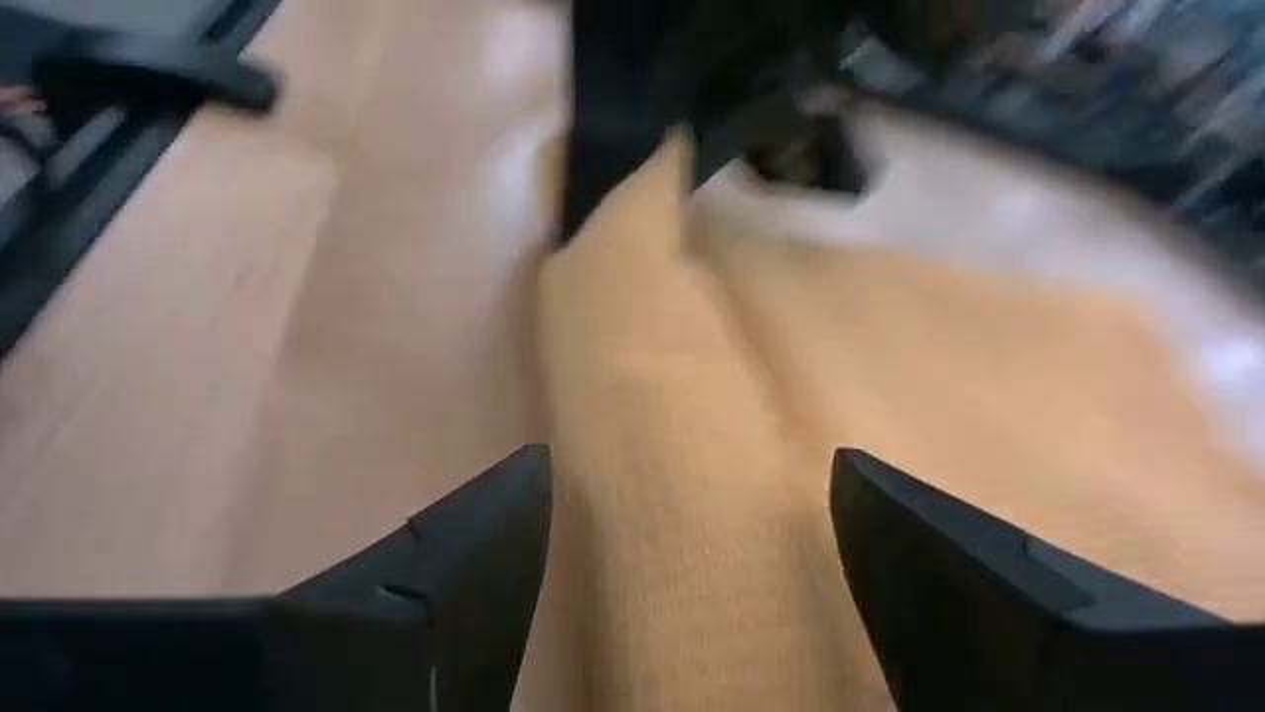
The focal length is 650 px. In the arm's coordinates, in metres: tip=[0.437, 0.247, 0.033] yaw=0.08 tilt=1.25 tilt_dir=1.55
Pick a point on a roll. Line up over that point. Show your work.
Roll: pixel (653, 497)
Spot straight below the gripper: (660, 531)
Error right in the picture: about -0.001 m
Error up in the picture: about 0.007 m
Picture right, in the arm's axes = (cos(yaw), sin(yaw)) = (cos(0.08), sin(0.08)) = (0.997, 0.080)
Picture up, in the arm's axes = (-sin(yaw), cos(yaw)) = (-0.080, 0.997)
Move = error right * picture right + error up * picture up = -0.001 * (0.997, 0.080) + 0.007 * (-0.080, 0.997) = (-0.002, 0.007) m
New position = tip + move = (0.437, 0.247) + (-0.002, 0.007) = (0.435, 0.254) m
Distance to move = sqrt((-0.002)^2 + 0.007^2) = 0.007 m
Lined up already (within 0.02 m)? 0.007 < 0.02, so yes
